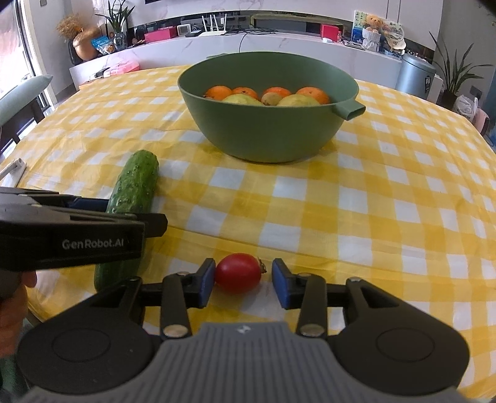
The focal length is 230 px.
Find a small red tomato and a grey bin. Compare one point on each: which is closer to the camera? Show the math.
Small red tomato: at (238, 273), depth ≈ 12.7 cm
Grey bin: at (415, 77), depth ≈ 96.5 cm
Depths: 12.7 < 96.5
Answer: small red tomato
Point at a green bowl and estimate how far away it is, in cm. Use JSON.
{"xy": [247, 132], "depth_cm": 18.7}
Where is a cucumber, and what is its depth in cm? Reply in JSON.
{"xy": [133, 192], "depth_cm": 17.4}
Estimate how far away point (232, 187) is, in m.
0.218
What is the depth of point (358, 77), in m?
1.299
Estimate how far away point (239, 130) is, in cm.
18.7
